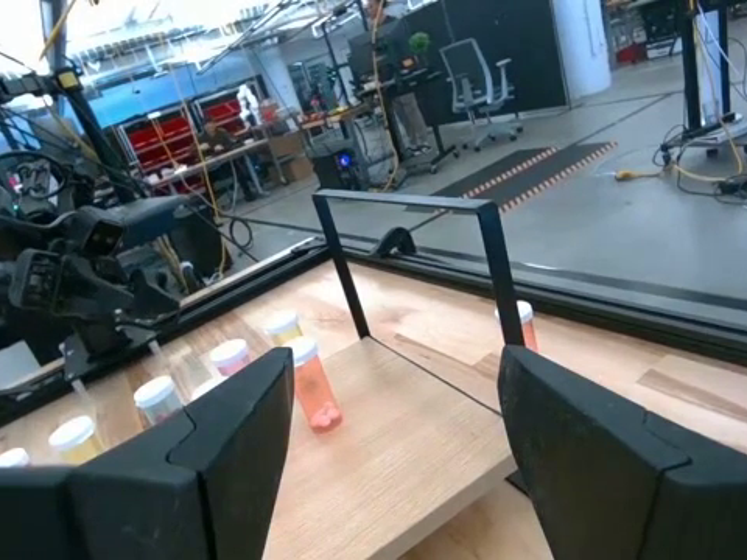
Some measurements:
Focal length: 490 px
Of the small red-filled bottle seen at x=312, y=388 and the white cap seen at x=156, y=389, how many sit further left in the photo than the white cap seen at x=156, y=389: none or one? -> None.
Which would survive longer if the image were gradually cropped from the right: the white cap seen at x=156, y=389 or the small red-filled bottle seen at x=312, y=388? -> The white cap.
